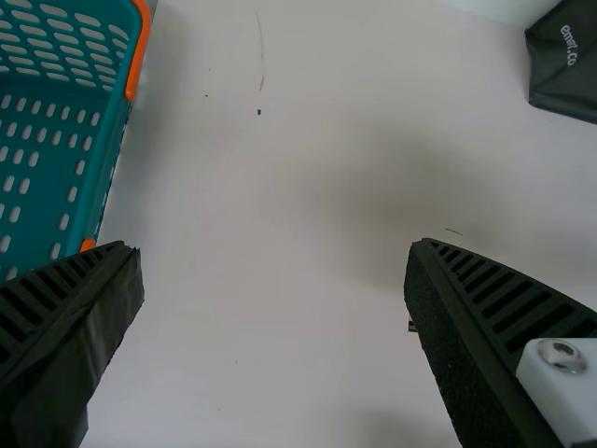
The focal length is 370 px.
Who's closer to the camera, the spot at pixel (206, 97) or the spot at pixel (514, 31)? The spot at pixel (206, 97).
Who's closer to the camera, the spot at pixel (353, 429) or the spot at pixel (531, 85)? The spot at pixel (353, 429).
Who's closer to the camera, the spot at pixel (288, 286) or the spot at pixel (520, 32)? The spot at pixel (288, 286).
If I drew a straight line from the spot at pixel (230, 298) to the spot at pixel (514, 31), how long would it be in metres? 0.525 meters.
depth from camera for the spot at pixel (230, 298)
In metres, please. 0.346 meters.
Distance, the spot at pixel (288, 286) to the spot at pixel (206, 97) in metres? 0.217 meters.
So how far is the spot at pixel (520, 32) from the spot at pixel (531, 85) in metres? 0.094 meters.
